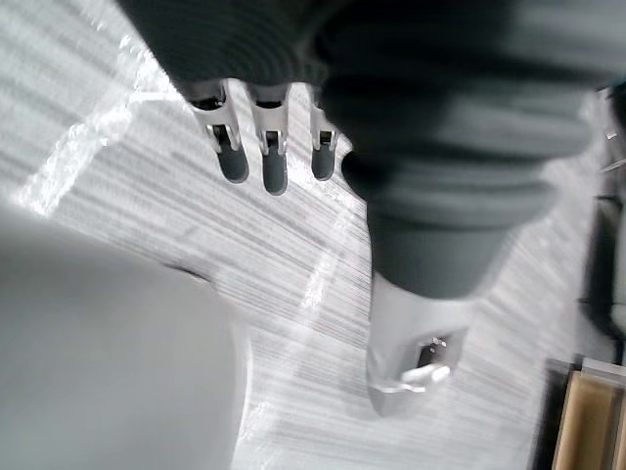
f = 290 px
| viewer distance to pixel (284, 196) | 63 cm |
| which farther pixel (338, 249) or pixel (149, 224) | pixel (338, 249) |
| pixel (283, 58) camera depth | 7 cm |
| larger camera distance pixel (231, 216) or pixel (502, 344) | pixel (502, 344) |
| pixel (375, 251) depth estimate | 8 cm |
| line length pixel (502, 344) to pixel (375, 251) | 126 cm |
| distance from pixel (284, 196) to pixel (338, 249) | 18 cm |
